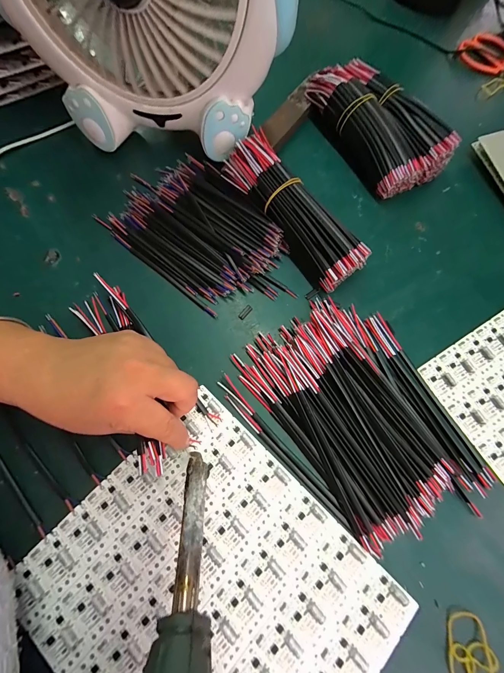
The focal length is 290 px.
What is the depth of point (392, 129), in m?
0.32
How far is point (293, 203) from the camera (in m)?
0.28
